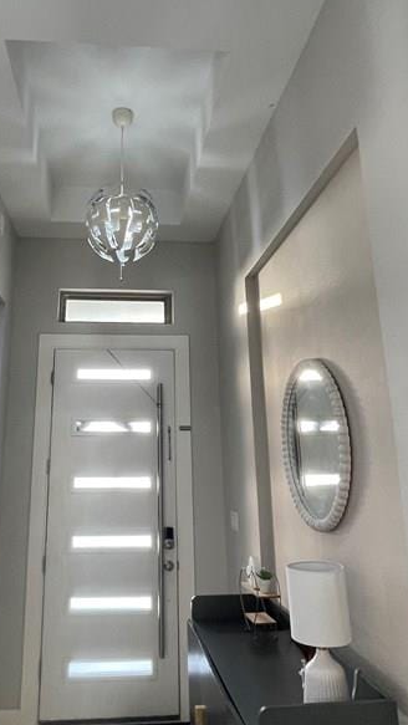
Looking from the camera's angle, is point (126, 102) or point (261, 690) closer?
point (261, 690)

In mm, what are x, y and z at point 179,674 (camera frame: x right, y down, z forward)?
(-165, 1916, 3387)

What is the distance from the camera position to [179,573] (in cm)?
350

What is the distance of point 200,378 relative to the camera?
379 cm

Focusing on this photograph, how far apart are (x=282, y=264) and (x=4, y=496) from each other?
2.33 metres

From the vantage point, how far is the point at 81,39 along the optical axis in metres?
2.00

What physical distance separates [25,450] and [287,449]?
195 centimetres

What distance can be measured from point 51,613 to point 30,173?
8.86 feet

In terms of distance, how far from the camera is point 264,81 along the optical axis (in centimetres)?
226

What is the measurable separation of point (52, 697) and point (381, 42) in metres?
3.71

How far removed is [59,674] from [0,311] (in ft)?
7.55

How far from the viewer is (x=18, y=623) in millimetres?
3295

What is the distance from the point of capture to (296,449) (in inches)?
89.6

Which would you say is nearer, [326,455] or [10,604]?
[326,455]

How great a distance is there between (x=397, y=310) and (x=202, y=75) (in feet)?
5.93

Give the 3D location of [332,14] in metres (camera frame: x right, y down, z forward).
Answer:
(0.45, -1.22, 1.80)

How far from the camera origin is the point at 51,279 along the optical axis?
3694 mm

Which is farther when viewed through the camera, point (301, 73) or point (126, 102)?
point (126, 102)

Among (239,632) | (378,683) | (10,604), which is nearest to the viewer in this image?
(378,683)

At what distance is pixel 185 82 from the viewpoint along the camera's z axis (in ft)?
8.62

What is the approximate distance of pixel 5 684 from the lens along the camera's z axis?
3.23m

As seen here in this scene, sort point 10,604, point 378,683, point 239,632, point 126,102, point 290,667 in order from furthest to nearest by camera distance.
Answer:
1. point 10,604
2. point 126,102
3. point 239,632
4. point 290,667
5. point 378,683

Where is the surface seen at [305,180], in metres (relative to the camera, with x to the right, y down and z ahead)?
(0.40, -0.73, 2.07)
